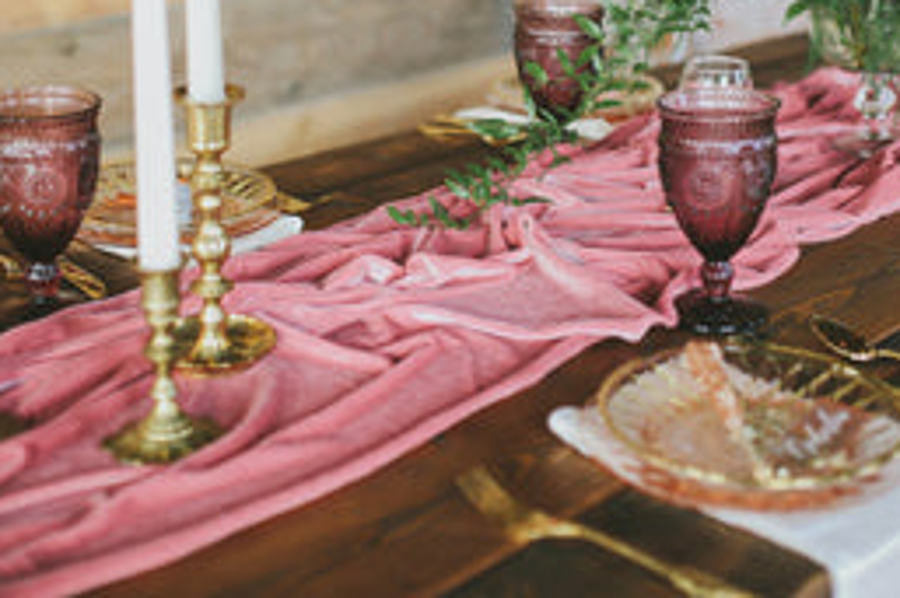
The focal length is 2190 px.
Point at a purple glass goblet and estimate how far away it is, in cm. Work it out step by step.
Pixel: (719, 194)
Endpoints: (716, 89), (719, 333)
Span in the image = √((719 − 716)² + (333 − 89)²) = 244 px
Real span ≈ 17.7 cm
Depth = focal length × real span / span in the image = 2190 × 17.7 / 244 = 158.9 cm
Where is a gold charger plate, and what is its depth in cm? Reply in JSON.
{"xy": [751, 424], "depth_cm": 145.5}
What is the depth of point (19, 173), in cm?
160.4
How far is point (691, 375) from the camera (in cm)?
151.1
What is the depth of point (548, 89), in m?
1.998
